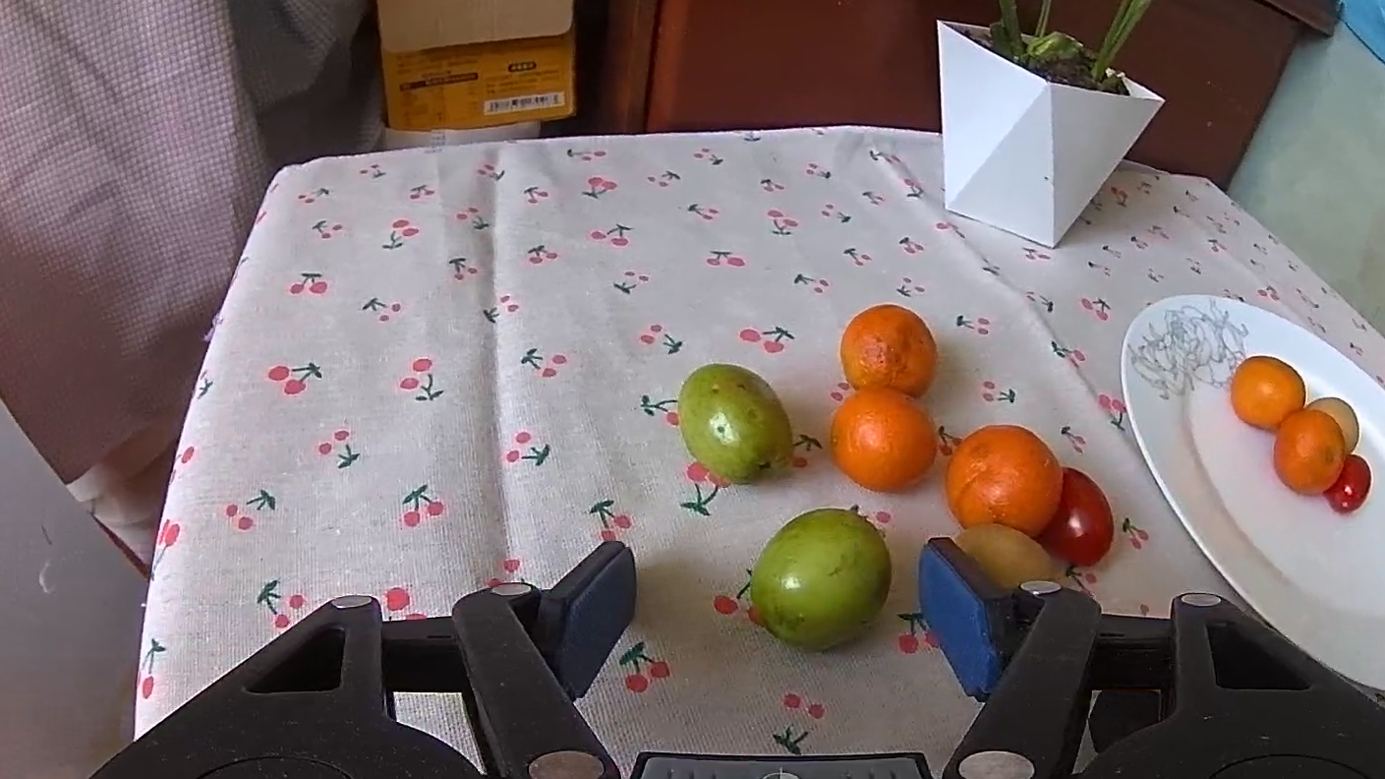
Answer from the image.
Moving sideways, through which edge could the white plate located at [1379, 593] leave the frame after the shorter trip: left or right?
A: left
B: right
B: right
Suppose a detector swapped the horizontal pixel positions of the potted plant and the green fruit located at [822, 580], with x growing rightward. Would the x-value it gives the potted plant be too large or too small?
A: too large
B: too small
B: too small
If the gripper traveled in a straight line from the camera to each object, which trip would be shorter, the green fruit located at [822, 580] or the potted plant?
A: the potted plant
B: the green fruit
B: the green fruit
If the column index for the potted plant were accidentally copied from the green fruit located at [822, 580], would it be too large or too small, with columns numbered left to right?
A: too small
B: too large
A: too small
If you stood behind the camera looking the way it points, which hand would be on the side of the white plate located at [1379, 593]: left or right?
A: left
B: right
B: right
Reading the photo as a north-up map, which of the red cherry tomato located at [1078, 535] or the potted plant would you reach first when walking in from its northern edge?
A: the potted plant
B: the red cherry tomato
A: the potted plant
